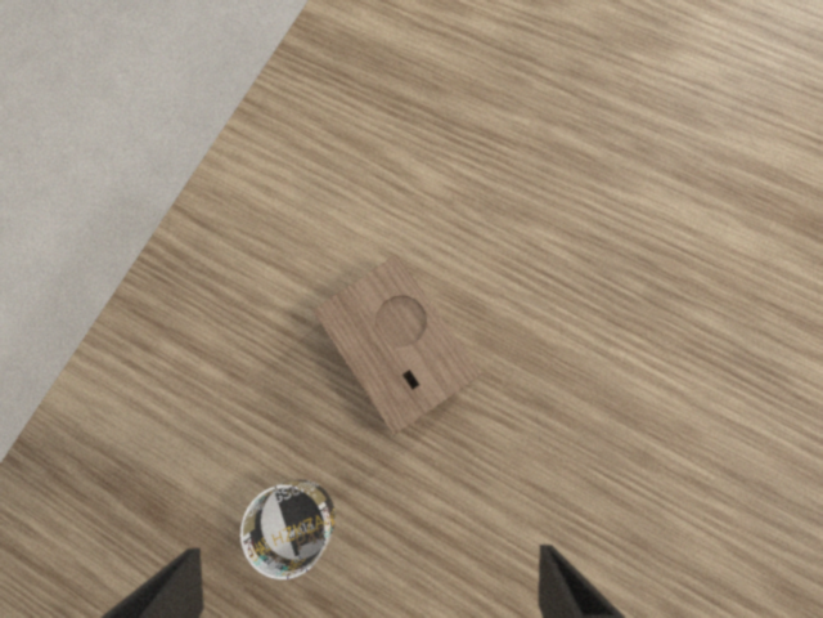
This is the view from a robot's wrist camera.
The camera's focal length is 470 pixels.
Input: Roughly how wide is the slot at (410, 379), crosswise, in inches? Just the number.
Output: 0.2
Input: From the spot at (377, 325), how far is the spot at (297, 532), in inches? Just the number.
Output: 5.5
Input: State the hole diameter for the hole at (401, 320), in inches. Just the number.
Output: 1.2
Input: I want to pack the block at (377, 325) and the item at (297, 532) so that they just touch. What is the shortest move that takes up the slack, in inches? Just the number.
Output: 2.3
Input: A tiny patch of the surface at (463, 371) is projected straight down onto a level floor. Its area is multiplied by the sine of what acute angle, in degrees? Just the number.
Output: 90
